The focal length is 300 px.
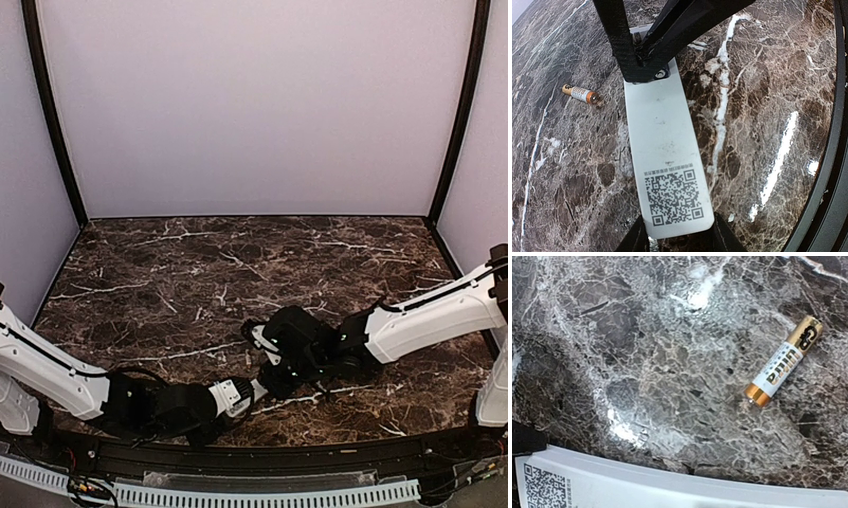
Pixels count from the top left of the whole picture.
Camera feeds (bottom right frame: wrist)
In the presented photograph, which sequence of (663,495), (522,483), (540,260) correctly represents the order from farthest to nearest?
1. (540,260)
2. (522,483)
3. (663,495)

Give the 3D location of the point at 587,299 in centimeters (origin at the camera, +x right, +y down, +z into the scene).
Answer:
(-5.1, -4.4, 15.2)

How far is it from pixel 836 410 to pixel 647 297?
10.2 centimetres

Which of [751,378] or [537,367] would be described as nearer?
[751,378]

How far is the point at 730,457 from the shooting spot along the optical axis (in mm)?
121

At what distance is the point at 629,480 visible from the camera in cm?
10.8

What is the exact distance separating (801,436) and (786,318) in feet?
0.168

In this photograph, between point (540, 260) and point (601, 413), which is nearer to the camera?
point (601, 413)

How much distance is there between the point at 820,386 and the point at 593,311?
0.117m

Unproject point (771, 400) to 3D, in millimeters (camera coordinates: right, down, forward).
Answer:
(38, 8, 119)

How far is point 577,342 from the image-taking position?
5.90 inches

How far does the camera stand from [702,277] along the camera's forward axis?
135mm

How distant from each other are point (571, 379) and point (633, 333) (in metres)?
0.042

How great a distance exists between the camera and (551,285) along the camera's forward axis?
0.162 meters

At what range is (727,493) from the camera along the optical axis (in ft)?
0.330

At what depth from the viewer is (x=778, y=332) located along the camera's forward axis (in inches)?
4.80

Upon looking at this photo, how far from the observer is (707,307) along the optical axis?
0.434 feet
